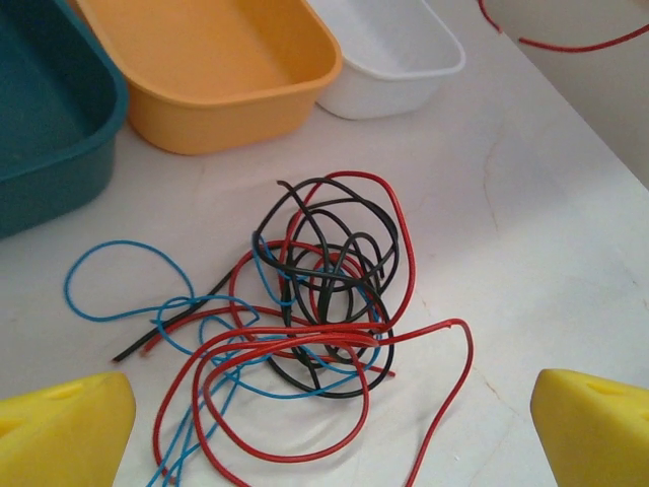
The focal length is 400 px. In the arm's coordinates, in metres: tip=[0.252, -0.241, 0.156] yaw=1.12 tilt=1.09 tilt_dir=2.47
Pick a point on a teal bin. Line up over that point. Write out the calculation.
Teal bin: pixel (64, 93)
Going straight down, the gripper lands at: (228, 455)
Error right in the picture ≈ -0.140 m
Error up in the picture ≈ 0.207 m
Picture right, in the arm's axes = (cos(yaw), sin(yaw)) = (cos(1.12), sin(1.12)) = (0.436, 0.900)
Picture up, in the arm's axes = (-sin(yaw), cos(yaw)) = (-0.900, 0.436)
Move = error right · picture right + error up · picture up = -0.140 · (0.436, 0.900) + 0.207 · (-0.900, 0.436) = (-0.247, -0.036) m
Target = tip + move = (0.252, -0.241) + (-0.247, -0.036) = (0.005, -0.277) m
Distance to move = √((-0.247)² + (-0.036)²) = 0.250 m
Lined up to begin with (within 0.02 m)? 0.250 ≥ 0.02, so no
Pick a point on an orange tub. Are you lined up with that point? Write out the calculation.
Orange tub: pixel (224, 73)
Going straight down, the gripper lands at: (228, 455)
Error right in the picture ≈ -0.044 m
Error up in the picture ≈ 0.283 m
Picture right, in the arm's axes = (cos(yaw), sin(yaw)) = (cos(1.12), sin(1.12)) = (0.436, 0.900)
Picture up, in the arm's axes = (-sin(yaw), cos(yaw)) = (-0.900, 0.436)
Move = error right · picture right + error up · picture up = -0.044 · (0.436, 0.900) + 0.283 · (-0.900, 0.436) = (-0.274, 0.084) m
Target = tip + move = (0.252, -0.241) + (-0.274, 0.084) = (-0.022, -0.157) m
Distance to move = √((-0.274)² + 0.084²) = 0.287 m
Lined up (within 0.02 m)? 0.287 ≥ 0.02, so no
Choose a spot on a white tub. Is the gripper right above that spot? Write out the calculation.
White tub: pixel (400, 51)
Going straight down, the gripper lands at: (228, 455)
Error right in the picture ≈ 0.133 m
Error up in the picture ≈ 0.402 m
Picture right, in the arm's axes = (cos(yaw), sin(yaw)) = (cos(1.12), sin(1.12)) = (0.436, 0.900)
Picture up, in the arm's axes = (-sin(yaw), cos(yaw)) = (-0.900, 0.436)
Move = error right · picture right + error up · picture up = 0.133 · (0.436, 0.900) + 0.402 · (-0.900, 0.436) = (-0.304, 0.295) m
Target = tip + move = (0.252, -0.241) + (-0.304, 0.295) = (-0.052, 0.054) m
Distance to move = √((-0.304)² + 0.295²) = 0.424 m
Lined up (within 0.02 m)? 0.424 ≥ 0.02, so no
